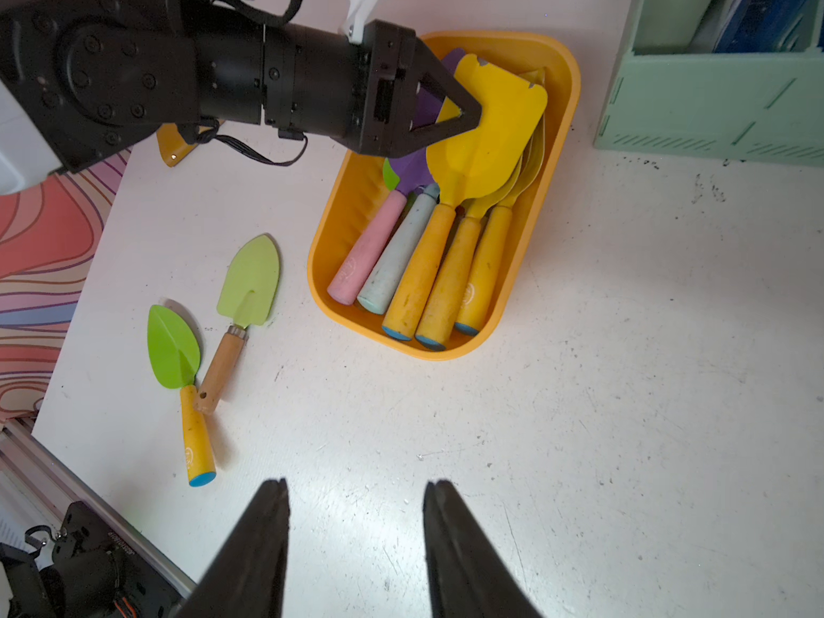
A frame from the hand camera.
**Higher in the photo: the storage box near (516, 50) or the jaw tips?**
the storage box near (516, 50)

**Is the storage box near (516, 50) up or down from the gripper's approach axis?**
up

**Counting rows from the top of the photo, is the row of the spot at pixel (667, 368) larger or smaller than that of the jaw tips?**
smaller

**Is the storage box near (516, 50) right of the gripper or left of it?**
right

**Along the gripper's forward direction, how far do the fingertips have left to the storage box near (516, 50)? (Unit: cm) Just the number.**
27.4

